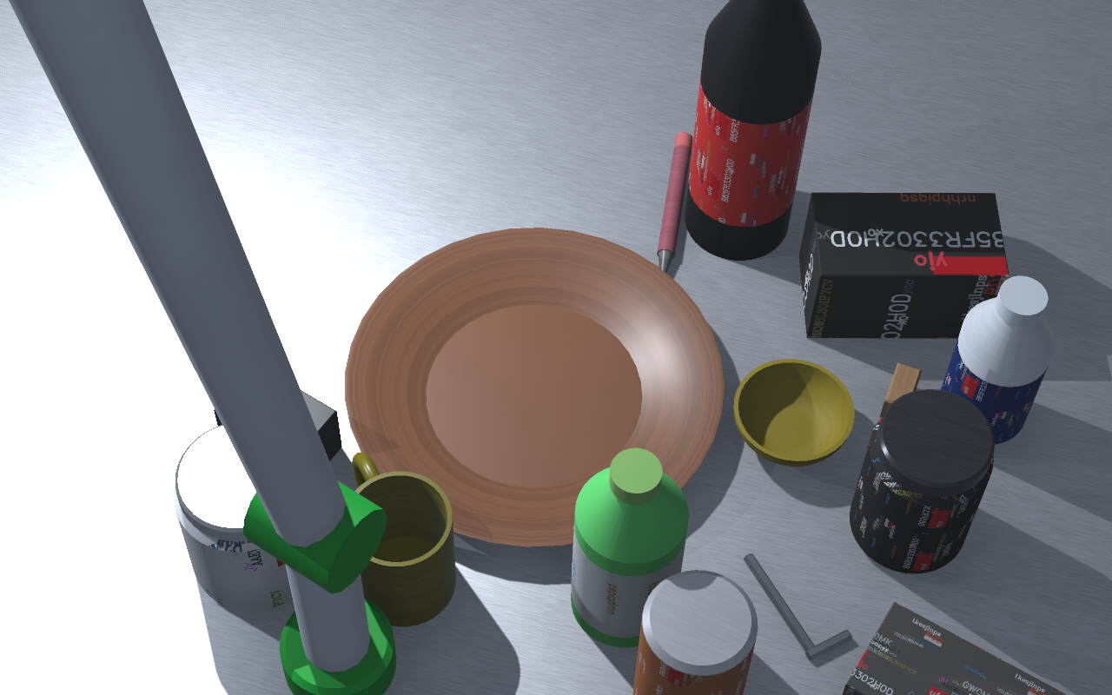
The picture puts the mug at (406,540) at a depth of 4 feet.
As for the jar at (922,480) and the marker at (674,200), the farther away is the marker.
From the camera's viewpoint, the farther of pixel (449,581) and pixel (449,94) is pixel (449,94).
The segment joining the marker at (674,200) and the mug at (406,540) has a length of 1 foot.
